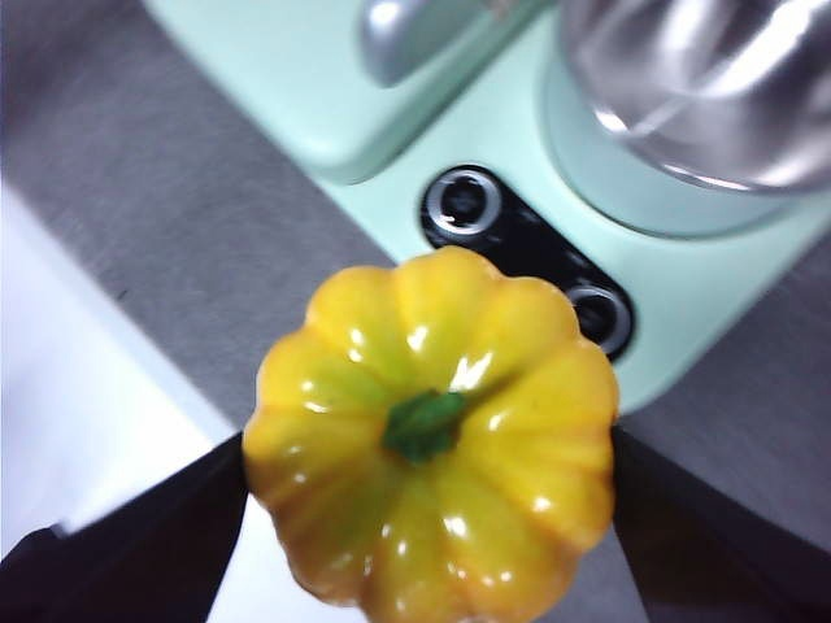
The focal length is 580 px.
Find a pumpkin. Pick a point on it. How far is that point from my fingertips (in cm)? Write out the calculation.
Where the fingertips would meet: at (430, 450), depth ≈ 12.3 cm
Pumpkin: at (431, 432), depth ≈ 10.8 cm
Forward = object depth − fingertip depth = 10.8 − 12.3 = -1.5 cm
Right of the fingertips ≈ 0.0 cm
Down from the fingertips ≈ -0.7 cm
Straight-line distance = √(forward² + right² + down²) = √((-1.5)² + 0.0² + (-0.7)²) = 1.7 cm
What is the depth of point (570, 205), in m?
0.30
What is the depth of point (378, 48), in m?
0.26
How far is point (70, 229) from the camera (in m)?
0.39
